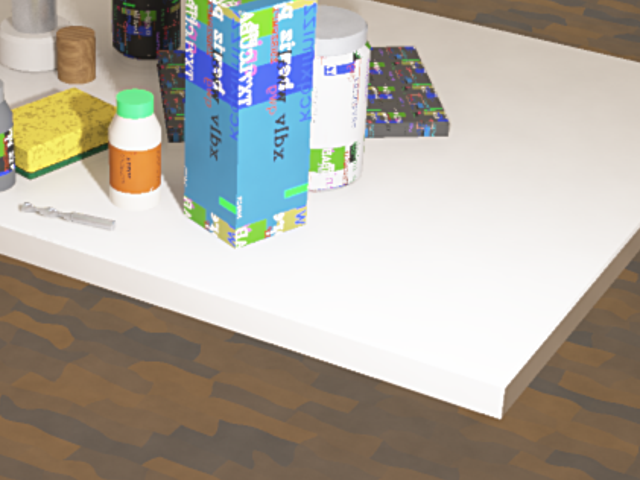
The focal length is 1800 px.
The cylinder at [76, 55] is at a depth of 1.65 metres.
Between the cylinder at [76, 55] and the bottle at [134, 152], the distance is 0.26 metres.
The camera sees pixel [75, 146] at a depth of 1.52 metres.
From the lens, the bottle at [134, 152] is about 1.43 metres away.
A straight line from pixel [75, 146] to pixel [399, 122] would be 0.29 metres long.
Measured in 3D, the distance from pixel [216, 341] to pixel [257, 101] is 1.61 metres.
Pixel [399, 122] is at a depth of 1.59 metres.
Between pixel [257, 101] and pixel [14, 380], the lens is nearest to pixel [257, 101].
